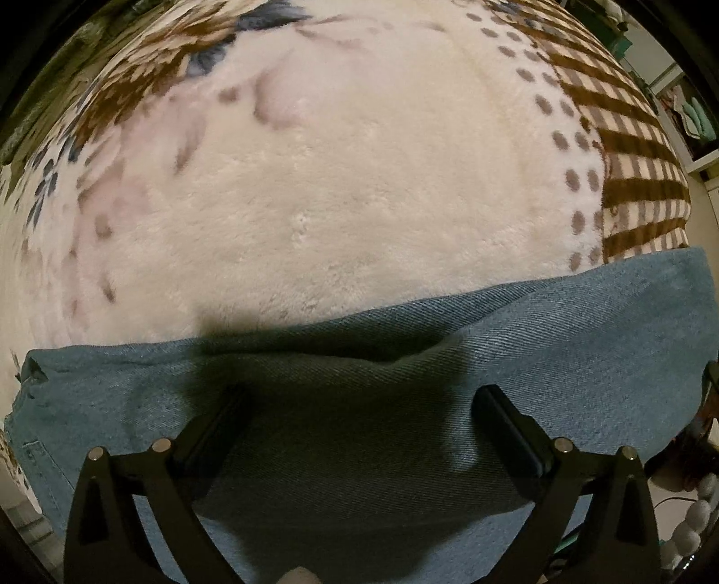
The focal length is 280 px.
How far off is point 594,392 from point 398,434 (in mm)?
109

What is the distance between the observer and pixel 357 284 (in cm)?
10.0

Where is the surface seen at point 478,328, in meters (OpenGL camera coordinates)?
(0.043, -0.007, -0.101)

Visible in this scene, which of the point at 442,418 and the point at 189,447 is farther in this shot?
the point at 442,418

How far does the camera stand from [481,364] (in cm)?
10.1

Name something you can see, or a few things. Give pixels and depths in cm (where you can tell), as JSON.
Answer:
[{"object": "fluffy cream patterned blanket", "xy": [351, 189]}, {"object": "faded blue denim pants", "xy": [342, 431], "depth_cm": 9.6}]

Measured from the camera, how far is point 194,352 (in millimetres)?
98

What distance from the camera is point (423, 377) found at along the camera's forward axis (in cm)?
10.0

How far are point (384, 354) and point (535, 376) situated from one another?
2.70 inches

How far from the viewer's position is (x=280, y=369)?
0.098 metres

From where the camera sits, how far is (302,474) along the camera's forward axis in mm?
89

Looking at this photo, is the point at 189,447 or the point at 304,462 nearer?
the point at 189,447

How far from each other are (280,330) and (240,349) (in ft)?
0.061

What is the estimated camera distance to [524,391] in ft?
0.336

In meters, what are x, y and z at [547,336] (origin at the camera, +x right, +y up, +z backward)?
(0.078, -0.012, -0.103)

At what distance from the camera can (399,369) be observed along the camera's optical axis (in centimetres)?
10.0

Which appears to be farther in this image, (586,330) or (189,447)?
(586,330)
